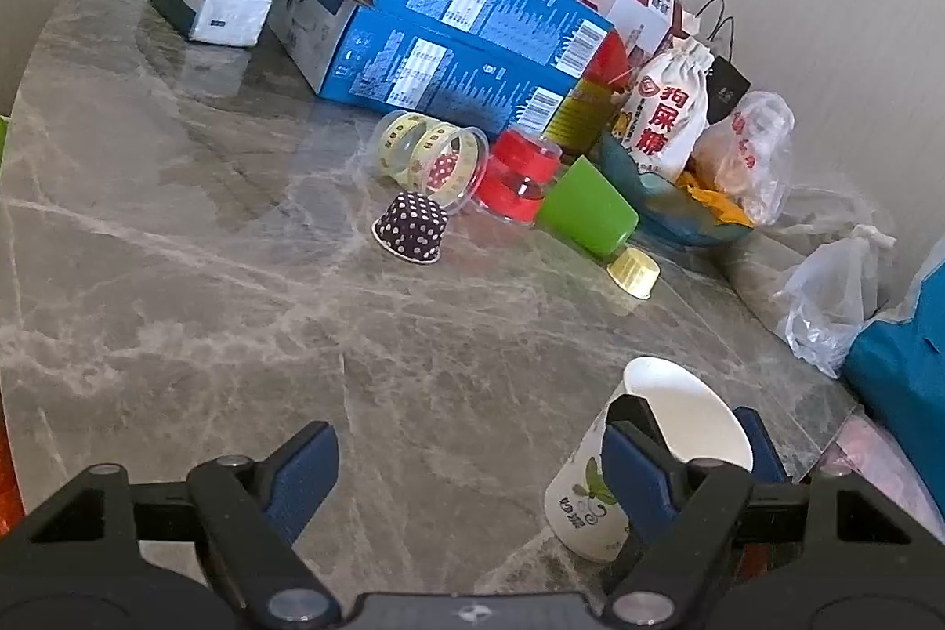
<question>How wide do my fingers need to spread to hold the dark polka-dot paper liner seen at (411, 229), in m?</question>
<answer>about 0.042 m</answer>
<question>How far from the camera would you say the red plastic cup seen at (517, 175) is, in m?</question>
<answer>about 0.500 m</answer>
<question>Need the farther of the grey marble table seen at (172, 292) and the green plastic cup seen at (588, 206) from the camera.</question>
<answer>the green plastic cup</answer>
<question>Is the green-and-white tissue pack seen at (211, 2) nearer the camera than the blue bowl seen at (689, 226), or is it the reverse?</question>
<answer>the green-and-white tissue pack</answer>
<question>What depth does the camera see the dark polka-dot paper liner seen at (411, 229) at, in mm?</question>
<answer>about 374 mm</answer>
